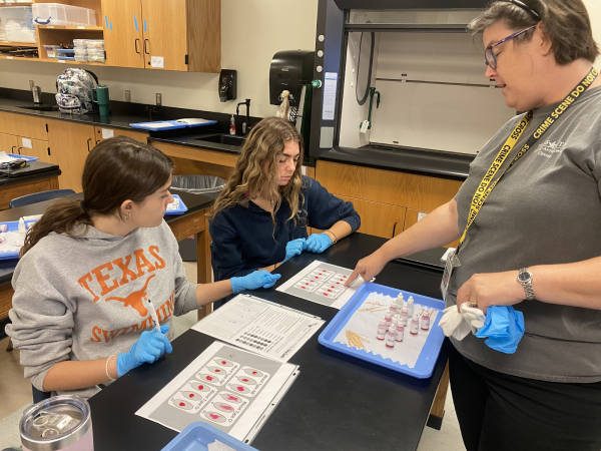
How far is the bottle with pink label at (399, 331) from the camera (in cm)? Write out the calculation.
Edge pixels: (401, 319), (398, 341)
Physical size ≈ 5.6 cm
Size in the image = sqrt((401 - 398)^2 + (341 - 319)^2) = 22 px
Focal length ≈ 430 px
Depth = focal length * physical size / size in the image = 430 * 5.6 / 22 = 109.5 cm
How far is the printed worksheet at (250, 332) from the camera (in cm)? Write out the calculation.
Edge pixels: (192, 328), (324, 321)
Physical size ≈ 32.1 cm
Size in the image = sqrt((324 - 192)^2 + (328 - 321)^2) = 132 px
Depth = focal length * physical size / size in the image = 430 * 32.1 / 132 = 104.6 cm
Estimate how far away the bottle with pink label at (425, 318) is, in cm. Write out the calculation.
Edge pixels: (425, 307), (425, 330)
Physical size ≈ 5.7 cm
Size in the image = 330 - 307 = 23 px
Depth = focal length * physical size / size in the image = 430 * 5.7 / 23 = 106.6 cm
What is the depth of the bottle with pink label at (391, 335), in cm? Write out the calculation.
Edge pixels: (391, 324), (390, 347)
Physical size ≈ 5.5 cm
Size in the image = sqrt((391 - 390)^2 + (347 - 324)^2) = 23 px
Depth = focal length * physical size / size in the image = 430 * 5.5 / 23 = 102.8 cm
